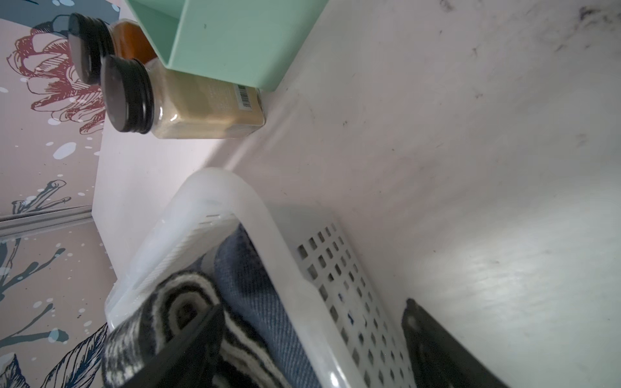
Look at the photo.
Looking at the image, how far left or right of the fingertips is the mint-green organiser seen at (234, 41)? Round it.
Left 5 cm
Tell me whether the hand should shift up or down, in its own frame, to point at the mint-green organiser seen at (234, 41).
Up
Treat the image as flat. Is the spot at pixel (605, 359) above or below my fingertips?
Below
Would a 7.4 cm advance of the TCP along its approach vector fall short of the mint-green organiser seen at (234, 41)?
Yes
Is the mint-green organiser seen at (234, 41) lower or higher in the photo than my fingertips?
Higher
